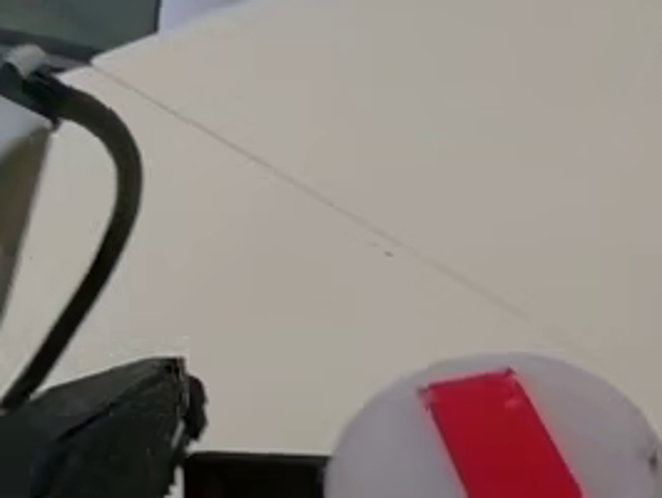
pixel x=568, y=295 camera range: 38.8 centimetres.
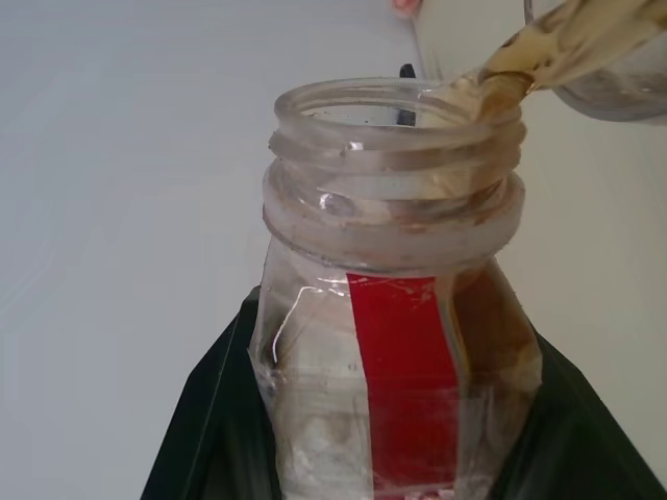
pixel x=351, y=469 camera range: 6.3 centimetres.
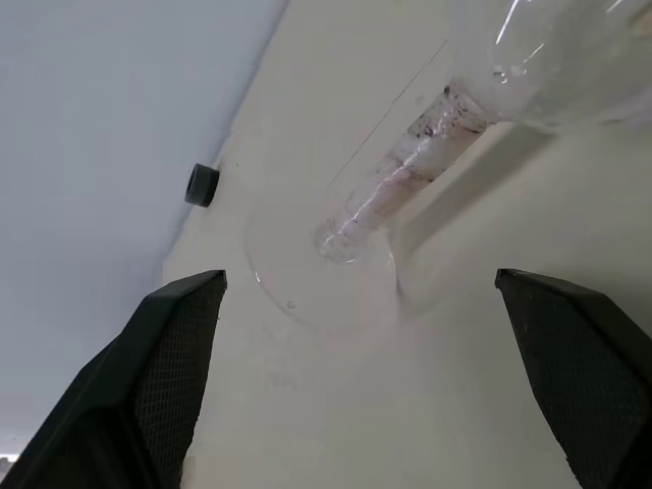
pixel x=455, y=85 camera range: 10.6 centimetres.
